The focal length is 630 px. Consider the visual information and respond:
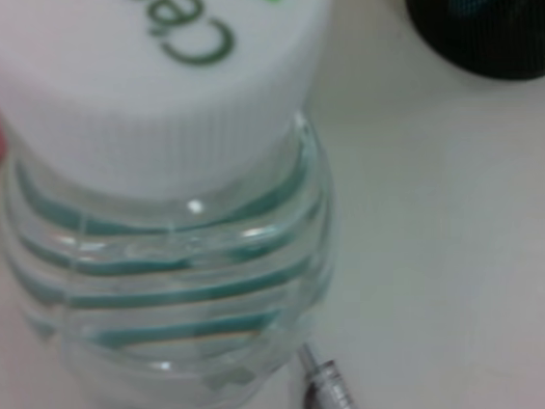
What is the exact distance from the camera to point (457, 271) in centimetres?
23.8

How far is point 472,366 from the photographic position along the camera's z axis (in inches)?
8.86

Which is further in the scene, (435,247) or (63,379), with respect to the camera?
(435,247)

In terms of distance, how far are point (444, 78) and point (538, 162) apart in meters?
0.051

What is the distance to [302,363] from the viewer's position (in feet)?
0.718

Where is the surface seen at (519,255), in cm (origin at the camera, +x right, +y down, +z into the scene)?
(9.3, 1.9, 24.3)

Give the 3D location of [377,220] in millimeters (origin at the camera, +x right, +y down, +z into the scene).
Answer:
(40, 6, 242)

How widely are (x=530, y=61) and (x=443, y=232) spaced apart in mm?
81

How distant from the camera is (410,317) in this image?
22.9 centimetres

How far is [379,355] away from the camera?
223 millimetres

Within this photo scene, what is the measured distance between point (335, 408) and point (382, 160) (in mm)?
96

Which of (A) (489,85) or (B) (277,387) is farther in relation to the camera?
(A) (489,85)

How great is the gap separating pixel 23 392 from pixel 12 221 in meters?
0.058

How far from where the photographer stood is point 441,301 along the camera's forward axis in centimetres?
23.3

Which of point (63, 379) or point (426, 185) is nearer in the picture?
point (63, 379)

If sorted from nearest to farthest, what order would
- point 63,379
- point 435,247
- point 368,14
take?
1. point 63,379
2. point 435,247
3. point 368,14

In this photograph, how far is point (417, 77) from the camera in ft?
0.878

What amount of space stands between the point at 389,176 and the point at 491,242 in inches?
1.77

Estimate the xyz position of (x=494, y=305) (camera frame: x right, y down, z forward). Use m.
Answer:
(0.081, 0.037, 0.234)

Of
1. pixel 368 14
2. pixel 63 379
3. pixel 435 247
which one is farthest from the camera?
pixel 368 14

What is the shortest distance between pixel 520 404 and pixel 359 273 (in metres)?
0.069

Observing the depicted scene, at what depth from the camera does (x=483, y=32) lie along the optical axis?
25.3cm

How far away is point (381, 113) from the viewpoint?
25.9 centimetres
